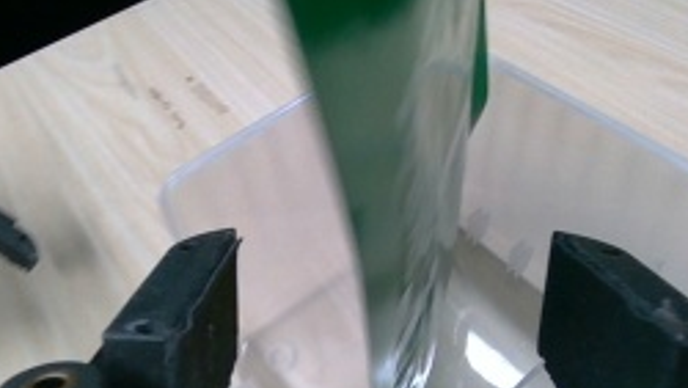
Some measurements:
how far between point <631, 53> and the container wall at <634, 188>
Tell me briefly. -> I'd say 0.190 metres.
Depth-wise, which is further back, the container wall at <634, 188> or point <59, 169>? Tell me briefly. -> Farther: point <59, 169>
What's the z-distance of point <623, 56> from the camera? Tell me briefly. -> 0.353 metres, roughly.
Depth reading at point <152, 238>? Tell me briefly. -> Maybe 0.302 metres.
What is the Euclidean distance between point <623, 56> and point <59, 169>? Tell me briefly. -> About 0.335 metres apart.
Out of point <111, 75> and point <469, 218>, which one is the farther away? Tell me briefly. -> Point <111, 75>, it's more distant.
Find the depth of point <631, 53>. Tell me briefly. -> About 0.353 metres.
